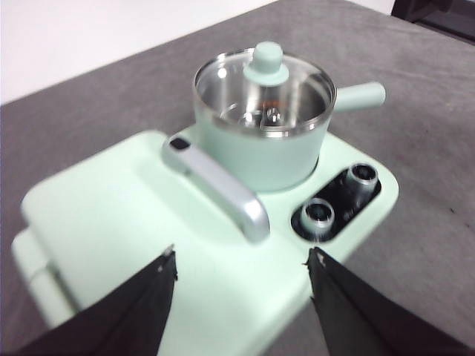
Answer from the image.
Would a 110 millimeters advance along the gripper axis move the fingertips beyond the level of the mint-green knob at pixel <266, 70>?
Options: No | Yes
No
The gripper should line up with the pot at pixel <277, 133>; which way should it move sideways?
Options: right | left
right
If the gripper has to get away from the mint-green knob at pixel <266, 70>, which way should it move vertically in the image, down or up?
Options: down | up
down
